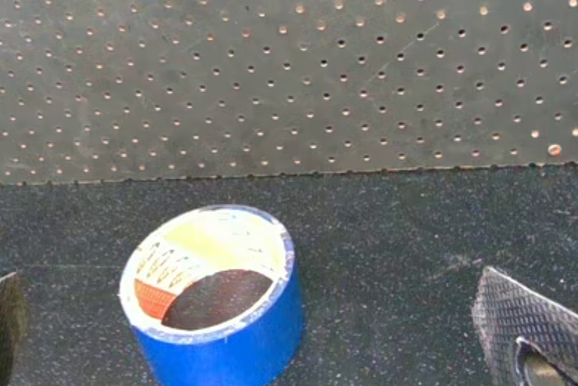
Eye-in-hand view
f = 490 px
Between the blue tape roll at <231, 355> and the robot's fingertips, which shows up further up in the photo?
The robot's fingertips.
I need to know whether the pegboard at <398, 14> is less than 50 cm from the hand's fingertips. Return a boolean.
True
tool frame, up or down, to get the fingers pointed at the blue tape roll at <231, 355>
Down.
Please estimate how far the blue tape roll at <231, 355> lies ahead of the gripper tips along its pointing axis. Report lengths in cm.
Approx. 7 cm.
